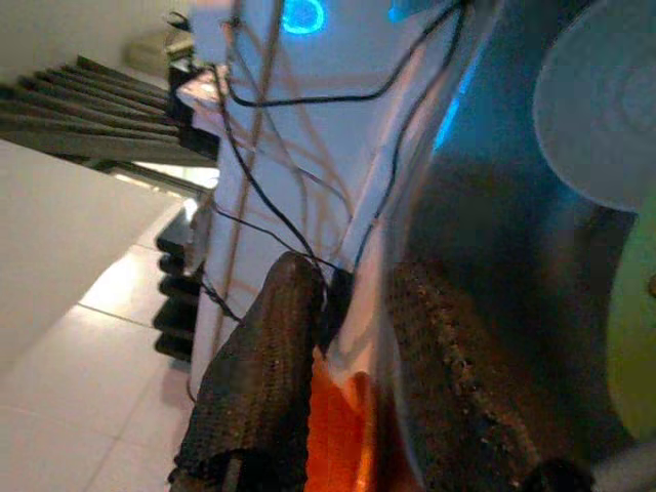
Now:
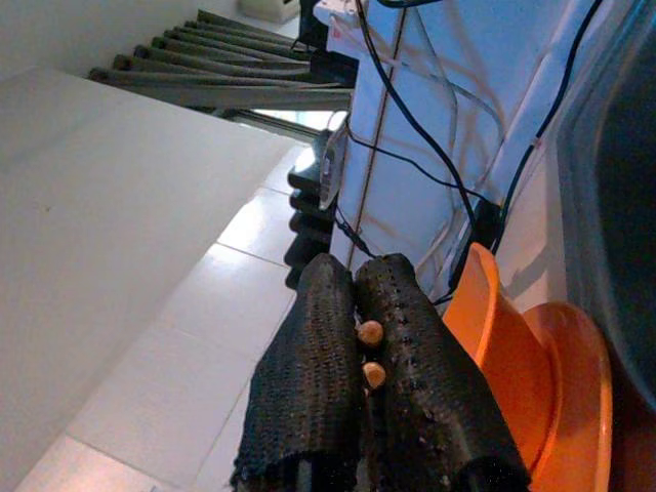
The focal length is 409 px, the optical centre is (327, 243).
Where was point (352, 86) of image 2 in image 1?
[215, 161]
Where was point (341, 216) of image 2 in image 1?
[208, 282]
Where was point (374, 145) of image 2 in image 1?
[238, 216]
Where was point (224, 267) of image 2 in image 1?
[85, 331]
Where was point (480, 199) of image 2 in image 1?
[333, 268]
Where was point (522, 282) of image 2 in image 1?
[357, 349]
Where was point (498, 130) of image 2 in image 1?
[346, 209]
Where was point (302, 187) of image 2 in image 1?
[171, 251]
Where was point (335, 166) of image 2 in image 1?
[199, 235]
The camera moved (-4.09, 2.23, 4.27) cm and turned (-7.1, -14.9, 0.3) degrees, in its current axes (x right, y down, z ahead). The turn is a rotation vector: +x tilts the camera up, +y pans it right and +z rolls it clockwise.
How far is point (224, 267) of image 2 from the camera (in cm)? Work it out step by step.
Match in image 1: (85, 331)
Lens distortion: small
With the camera's turn undone = (85, 331) rotated by (7.1, 14.9, -0.3) degrees = (215, 273)
Disparity in x = 215 - 224 = -9 px, too small to triangulate
Estimated depth: about 112.9 cm
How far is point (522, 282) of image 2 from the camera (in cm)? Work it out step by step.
Match in image 1: (357, 349)
Lens distortion: small
With the camera's turn undone = (357, 349) rotated by (7.1, 14.9, -0.3) degrees = (467, 300)
Disparity in x = 467 - 522 = -55 px
Pixels from centre = 467 - 327 = 140 px
Depth = (focal length * move right - pixels from centre * move ahead) / disparity = (409 * (-4.09) - 140 * 4.27) / (-55) = (-1672.81 - 597.8) / (-55) = -2270.61 / (-55) = 41.3 cm
